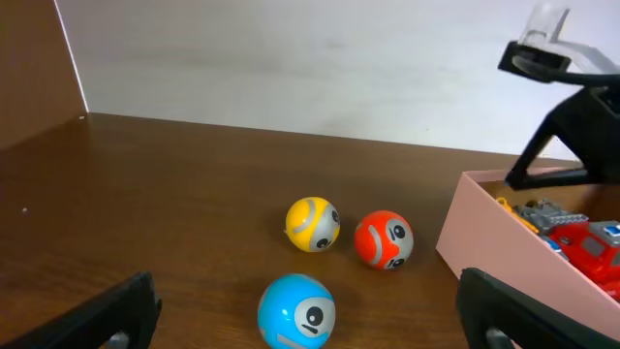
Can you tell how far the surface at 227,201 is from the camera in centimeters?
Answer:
Approximately 42.5 centimetres.
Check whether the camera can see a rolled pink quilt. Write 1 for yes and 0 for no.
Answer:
0
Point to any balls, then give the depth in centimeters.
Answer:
309,333, 21.6 centimetres
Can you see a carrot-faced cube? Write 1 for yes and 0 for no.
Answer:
0
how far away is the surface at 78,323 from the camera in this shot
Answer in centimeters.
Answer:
Approximately 6.4 centimetres.
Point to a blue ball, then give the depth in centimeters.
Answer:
296,309, 21.8 centimetres
